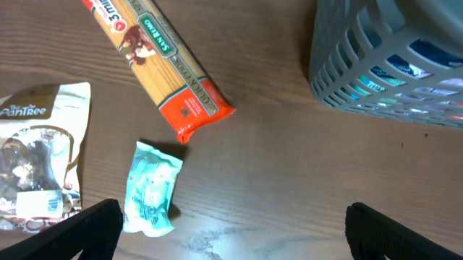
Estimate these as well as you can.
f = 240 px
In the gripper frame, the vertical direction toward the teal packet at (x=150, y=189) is down.
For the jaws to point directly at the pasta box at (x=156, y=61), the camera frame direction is up.
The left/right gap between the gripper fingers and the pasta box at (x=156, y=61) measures 107 mm left.
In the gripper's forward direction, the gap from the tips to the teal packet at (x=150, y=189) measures 175 mm.
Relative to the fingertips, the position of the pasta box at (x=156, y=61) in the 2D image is higher.
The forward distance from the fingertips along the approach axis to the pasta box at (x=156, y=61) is 268 mm.
